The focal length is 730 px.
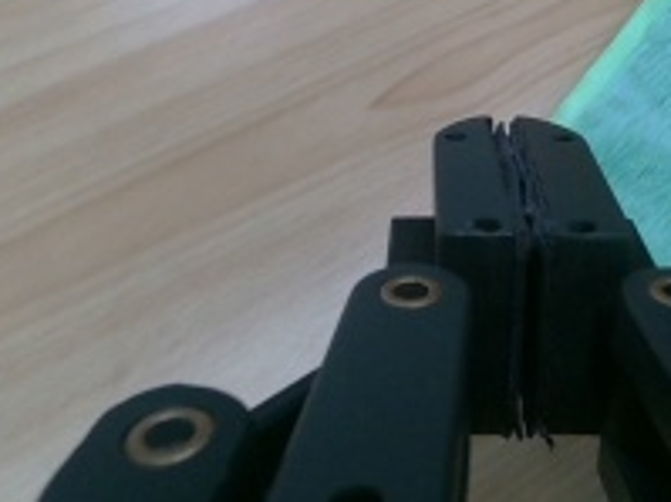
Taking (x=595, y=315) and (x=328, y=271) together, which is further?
(x=328, y=271)

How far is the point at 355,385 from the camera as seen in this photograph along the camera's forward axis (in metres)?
0.07

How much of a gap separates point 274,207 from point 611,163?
8.3 centimetres

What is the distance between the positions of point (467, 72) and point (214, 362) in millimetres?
97

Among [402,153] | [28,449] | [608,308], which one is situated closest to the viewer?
[608,308]

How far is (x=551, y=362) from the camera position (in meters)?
0.09

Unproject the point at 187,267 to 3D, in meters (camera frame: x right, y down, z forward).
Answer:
(-0.032, 0.003, 0.169)

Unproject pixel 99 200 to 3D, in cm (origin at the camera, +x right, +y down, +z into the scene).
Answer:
(-5.3, -1.2, 17.7)

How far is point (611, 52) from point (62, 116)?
14.3 cm

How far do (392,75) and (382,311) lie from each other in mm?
125

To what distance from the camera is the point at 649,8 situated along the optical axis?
0.651 ft

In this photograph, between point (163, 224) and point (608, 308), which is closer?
point (608, 308)

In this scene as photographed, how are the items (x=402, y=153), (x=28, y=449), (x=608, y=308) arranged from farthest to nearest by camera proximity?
(x=402, y=153)
(x=28, y=449)
(x=608, y=308)

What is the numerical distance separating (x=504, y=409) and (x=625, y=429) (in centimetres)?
1.5

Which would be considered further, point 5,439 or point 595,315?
point 5,439

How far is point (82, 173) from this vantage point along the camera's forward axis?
0.18 m

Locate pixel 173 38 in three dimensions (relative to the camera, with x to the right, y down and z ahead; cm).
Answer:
(-4.2, -5.6, 19.7)

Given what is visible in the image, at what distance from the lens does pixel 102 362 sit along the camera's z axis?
0.528 ft

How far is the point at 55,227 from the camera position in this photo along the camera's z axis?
0.572 ft

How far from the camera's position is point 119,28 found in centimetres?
19.9

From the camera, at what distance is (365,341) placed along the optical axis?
0.07 metres

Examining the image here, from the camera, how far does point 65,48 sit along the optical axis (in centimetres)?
19.6
